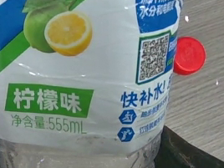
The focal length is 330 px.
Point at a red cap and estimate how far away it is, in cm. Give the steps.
Pixel: (189, 56)
Edge pixels: (188, 74), (193, 38)
Size in the image = sqrt((193 - 188)^2 + (74 - 38)^2) = 36 px
Actual size: about 3.1 cm
Distance = focal length * actual size / size in the image = 330 * 3.1 / 36 = 28.4 cm
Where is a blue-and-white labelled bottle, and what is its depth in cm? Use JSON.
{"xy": [67, 10], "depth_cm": 7.9}
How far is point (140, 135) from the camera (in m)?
0.097
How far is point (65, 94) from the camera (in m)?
0.088
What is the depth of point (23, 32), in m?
0.082
